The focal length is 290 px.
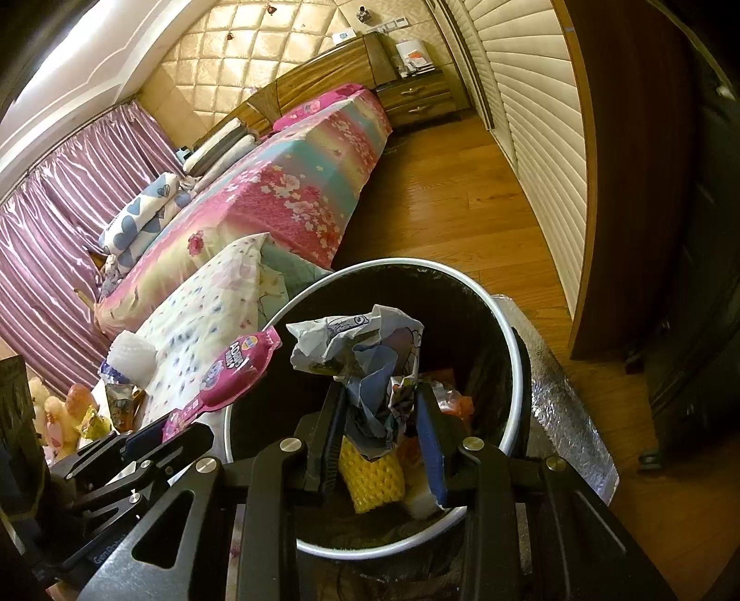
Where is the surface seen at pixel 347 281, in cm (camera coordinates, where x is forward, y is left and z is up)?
(21.0, 2.1, 2.7)

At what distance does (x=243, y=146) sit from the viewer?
1433 millimetres

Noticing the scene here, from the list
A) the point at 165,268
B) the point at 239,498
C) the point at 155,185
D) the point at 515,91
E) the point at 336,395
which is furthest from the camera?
the point at 155,185

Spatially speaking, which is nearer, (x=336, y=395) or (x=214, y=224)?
(x=336, y=395)

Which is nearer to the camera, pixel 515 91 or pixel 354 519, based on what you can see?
pixel 354 519

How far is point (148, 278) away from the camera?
719 mm

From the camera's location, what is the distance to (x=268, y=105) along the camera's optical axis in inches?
67.82

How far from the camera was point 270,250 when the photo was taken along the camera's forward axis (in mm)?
383

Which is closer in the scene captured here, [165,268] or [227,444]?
[227,444]

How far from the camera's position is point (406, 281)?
0.196m

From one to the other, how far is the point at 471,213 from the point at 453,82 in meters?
1.314

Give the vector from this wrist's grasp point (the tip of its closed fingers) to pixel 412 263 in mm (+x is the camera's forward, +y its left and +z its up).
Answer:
(56, -23, 73)

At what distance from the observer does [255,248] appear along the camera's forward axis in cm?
35.1

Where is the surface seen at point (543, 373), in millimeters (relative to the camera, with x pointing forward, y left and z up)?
(310, -210, -69)

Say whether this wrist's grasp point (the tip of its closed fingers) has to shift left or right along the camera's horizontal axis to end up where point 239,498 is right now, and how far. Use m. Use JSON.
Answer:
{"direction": "left", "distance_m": 0.040}

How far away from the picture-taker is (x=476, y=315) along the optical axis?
16.2 centimetres

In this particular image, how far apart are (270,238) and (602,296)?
517 mm

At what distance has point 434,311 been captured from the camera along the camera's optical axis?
0.200m

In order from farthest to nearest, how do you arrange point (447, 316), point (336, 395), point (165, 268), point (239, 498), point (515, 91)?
point (165, 268)
point (515, 91)
point (447, 316)
point (336, 395)
point (239, 498)

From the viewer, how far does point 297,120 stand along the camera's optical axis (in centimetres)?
148.4

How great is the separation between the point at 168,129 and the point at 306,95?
1.772 meters

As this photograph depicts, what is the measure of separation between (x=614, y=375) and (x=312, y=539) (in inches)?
23.11

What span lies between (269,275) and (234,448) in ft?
0.795

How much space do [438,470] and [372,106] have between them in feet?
6.241

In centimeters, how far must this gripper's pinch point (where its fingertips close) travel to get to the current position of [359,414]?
1.8

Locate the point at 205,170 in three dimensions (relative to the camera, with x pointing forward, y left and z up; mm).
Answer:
(1459, 1136, 981)

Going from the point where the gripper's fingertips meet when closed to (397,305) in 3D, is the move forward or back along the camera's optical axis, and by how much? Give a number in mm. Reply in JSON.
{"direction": "forward", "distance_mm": 83}
